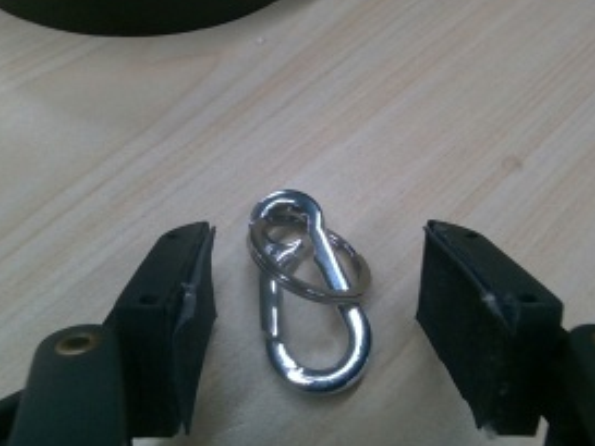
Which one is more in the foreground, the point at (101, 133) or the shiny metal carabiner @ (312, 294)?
shiny metal carabiner @ (312, 294)
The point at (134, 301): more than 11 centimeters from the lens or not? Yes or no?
No.
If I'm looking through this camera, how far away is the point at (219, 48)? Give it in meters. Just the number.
0.148
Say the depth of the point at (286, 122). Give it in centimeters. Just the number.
13.8
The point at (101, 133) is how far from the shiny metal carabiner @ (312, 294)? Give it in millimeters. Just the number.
75
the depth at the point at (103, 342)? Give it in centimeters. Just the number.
6.4
